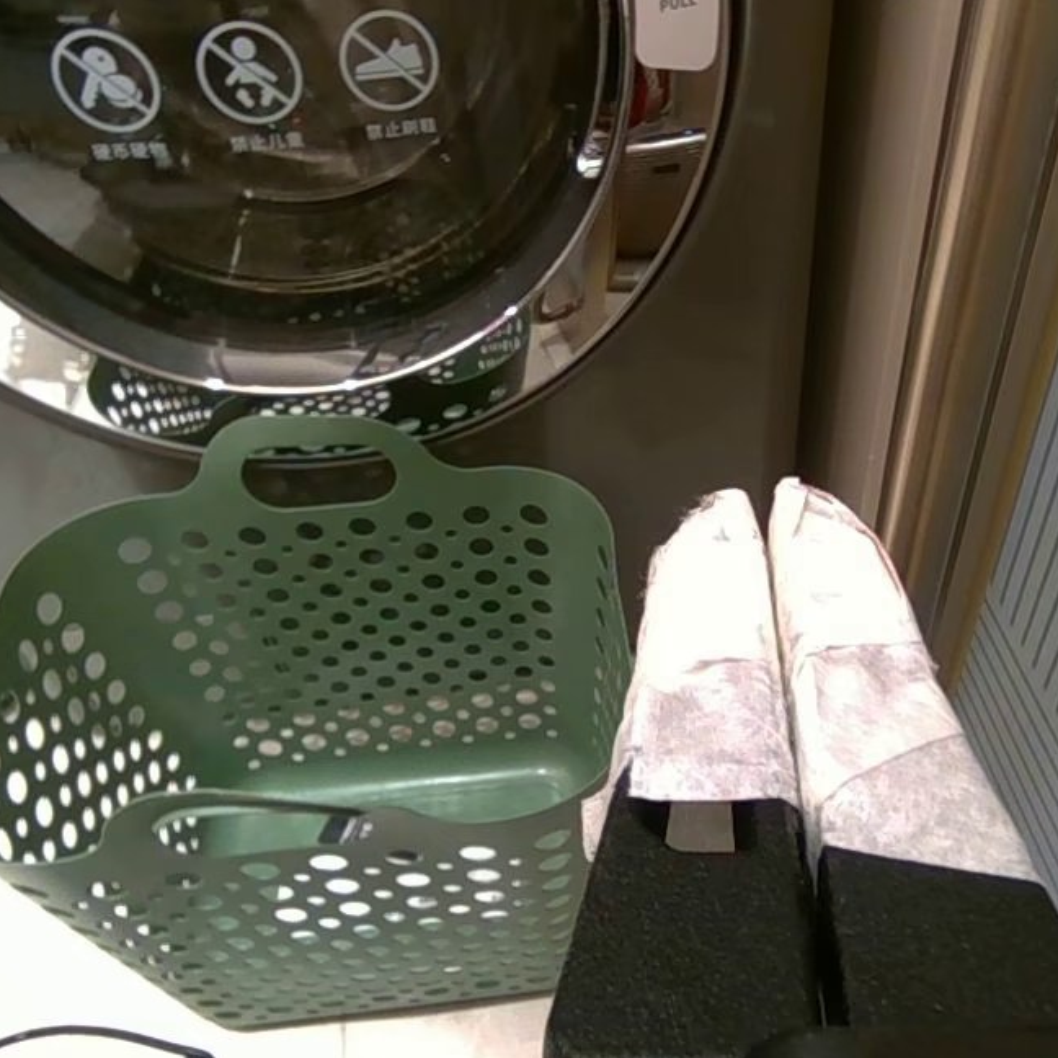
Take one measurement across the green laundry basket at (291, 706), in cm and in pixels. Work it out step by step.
Real span ≈ 40.1 cm
Endpoints: (202, 1014), (375, 423)
Apparent span = √((375 - 202)² + (1014 - 423)²) = 616 px
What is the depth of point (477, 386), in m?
0.716
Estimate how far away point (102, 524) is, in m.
0.691
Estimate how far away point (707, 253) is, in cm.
70.3
